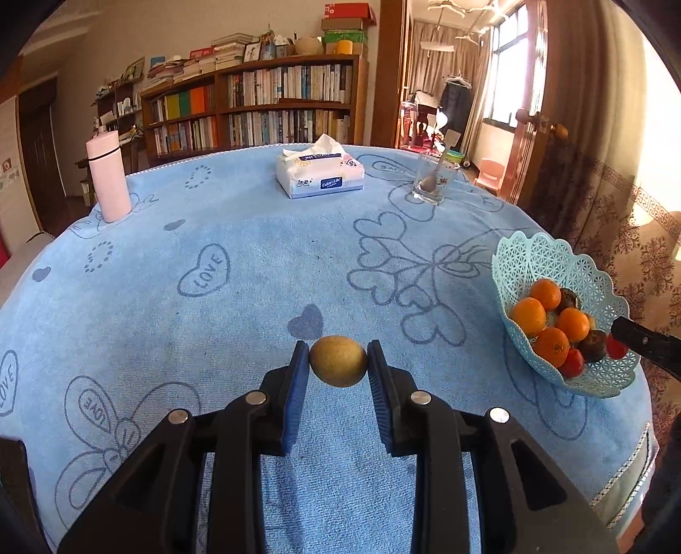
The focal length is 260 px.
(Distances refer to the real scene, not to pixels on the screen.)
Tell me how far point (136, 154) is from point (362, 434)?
88.58 inches

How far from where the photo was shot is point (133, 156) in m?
1.360

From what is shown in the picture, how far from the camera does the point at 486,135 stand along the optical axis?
319.2 centimetres

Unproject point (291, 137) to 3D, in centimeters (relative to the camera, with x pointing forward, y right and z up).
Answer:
(125.9, -25.1, 78.1)

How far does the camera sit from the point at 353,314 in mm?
225

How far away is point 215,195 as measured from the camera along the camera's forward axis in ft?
1.241

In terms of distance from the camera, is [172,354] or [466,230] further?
[466,230]

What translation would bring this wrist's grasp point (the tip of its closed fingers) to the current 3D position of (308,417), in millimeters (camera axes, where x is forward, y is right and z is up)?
(26, -19, -56)

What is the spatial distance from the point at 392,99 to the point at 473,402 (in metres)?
1.446

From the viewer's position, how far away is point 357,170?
39.0 cm

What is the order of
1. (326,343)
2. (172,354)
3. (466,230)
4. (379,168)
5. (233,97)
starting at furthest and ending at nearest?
1. (233,97)
2. (379,168)
3. (466,230)
4. (172,354)
5. (326,343)

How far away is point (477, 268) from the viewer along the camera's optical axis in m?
0.283

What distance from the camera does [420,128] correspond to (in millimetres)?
2608

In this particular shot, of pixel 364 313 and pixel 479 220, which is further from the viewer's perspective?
pixel 479 220

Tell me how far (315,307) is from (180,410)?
0.167m

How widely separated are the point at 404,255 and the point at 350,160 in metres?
0.202

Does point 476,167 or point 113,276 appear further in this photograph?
point 476,167

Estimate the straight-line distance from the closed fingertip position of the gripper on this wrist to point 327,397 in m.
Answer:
0.060

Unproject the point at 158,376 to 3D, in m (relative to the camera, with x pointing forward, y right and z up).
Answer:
(0.161, -0.141, -0.075)

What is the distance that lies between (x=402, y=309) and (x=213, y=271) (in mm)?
194

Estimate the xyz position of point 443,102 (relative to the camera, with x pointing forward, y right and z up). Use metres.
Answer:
(3.425, 1.788, 3.026)

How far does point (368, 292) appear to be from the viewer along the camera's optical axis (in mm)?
245

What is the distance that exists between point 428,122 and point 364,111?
73.08 inches

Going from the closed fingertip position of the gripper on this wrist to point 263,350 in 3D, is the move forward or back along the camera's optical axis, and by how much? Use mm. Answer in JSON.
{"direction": "forward", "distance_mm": 63}

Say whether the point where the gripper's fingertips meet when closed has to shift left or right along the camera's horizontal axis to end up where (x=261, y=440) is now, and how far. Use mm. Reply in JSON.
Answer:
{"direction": "left", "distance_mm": 22}

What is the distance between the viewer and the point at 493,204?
40.9 centimetres

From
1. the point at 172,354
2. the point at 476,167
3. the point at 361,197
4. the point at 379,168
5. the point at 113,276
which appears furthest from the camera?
the point at 476,167
